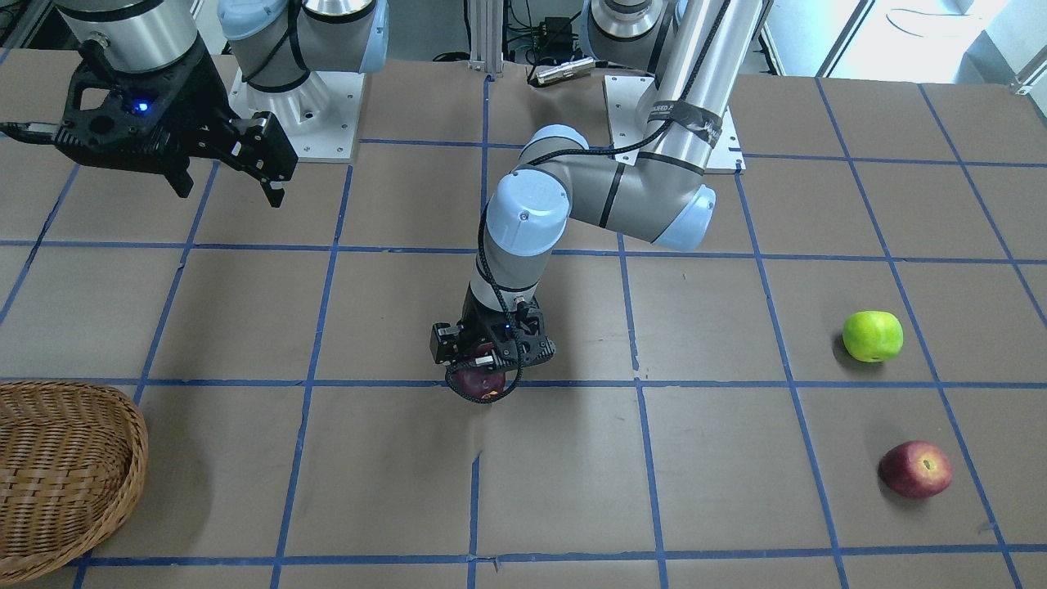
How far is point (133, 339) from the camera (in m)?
0.86
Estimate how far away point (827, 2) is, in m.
2.68
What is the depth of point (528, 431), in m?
0.82
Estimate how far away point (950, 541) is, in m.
0.77
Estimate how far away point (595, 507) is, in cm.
77.1
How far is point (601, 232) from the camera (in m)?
1.00
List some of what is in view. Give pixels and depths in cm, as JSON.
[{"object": "green apple", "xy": [872, 337], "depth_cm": 84.6}, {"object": "red yellow apple", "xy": [917, 469], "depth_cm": 75.9}, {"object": "brown wicker basket", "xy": [74, 454], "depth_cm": 75.7}, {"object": "aluminium frame post", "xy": [487, 17], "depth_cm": 109.0}]
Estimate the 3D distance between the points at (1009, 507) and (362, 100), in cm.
125.9
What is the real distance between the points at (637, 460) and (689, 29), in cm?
55.1
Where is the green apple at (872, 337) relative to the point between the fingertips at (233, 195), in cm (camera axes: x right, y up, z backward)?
80.6, -16.1, -27.7
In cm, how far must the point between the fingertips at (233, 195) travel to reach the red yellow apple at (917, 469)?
89.9
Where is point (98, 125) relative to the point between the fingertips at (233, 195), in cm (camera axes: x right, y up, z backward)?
-0.2, 1.6, 17.7
